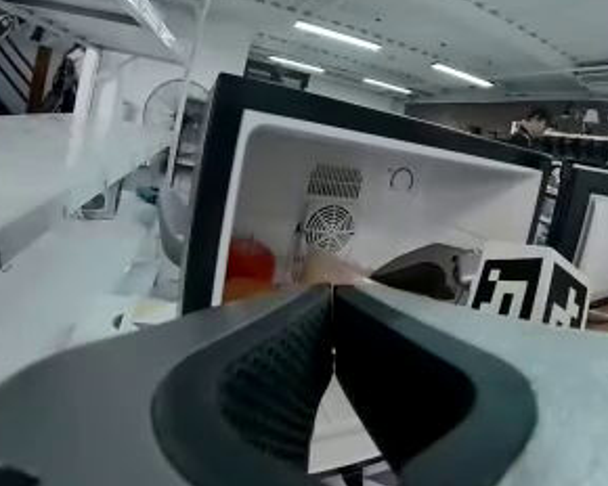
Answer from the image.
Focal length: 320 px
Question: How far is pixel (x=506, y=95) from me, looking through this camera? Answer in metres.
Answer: Measured from the camera, pixel (x=506, y=95) is 3.803 metres away.

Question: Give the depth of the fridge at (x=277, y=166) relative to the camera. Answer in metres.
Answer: In this image, the depth of the fridge at (x=277, y=166) is roughly 0.437 metres.

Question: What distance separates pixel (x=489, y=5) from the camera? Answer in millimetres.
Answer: Measured from the camera, pixel (x=489, y=5) is 2281 millimetres away.

